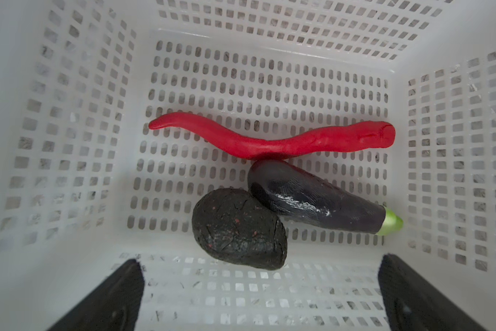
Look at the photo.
Which direction on screen, down or up, brings the white basket seen at (282, 26) to the dark eggplant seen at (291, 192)?
[A] up [B] down
[B] down
Considering only width, is the dark eggplant too wide to pass between fingers opened to 47 mm?
[A] Yes [B] No
[B] No
In comparison with the long red chili, is the white basket seen at (282, 26) positioned left or right in the photo?
[A] left [B] right
[A] left
Select down or up: on screen, which way is the dark eggplant from the long red chili?
[A] down [B] up
[A] down
